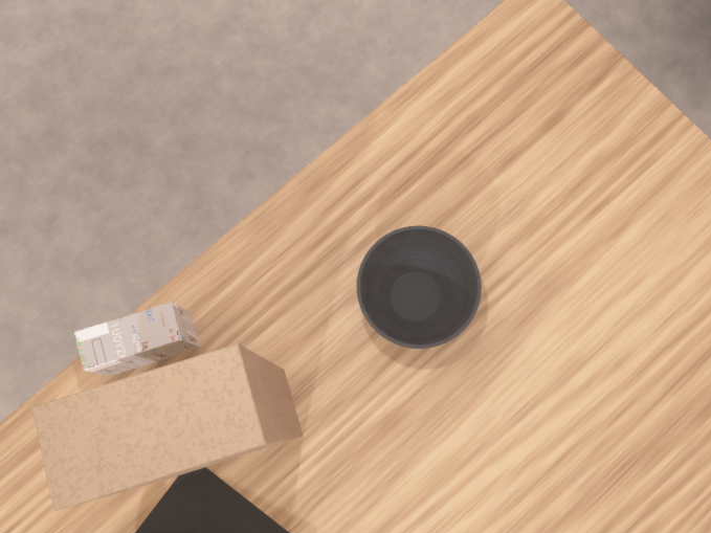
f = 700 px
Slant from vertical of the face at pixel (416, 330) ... 43 deg
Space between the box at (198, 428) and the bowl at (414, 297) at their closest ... 88 mm
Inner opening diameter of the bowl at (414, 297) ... 106 mm
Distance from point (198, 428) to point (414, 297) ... 297 mm
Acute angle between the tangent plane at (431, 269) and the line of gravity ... 48 deg
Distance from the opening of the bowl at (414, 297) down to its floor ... 50 mm
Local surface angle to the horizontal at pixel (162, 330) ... 0 deg
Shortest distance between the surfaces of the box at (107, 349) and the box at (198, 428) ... 44 mm
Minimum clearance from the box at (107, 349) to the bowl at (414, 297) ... 157 mm
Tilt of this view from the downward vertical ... 13 deg
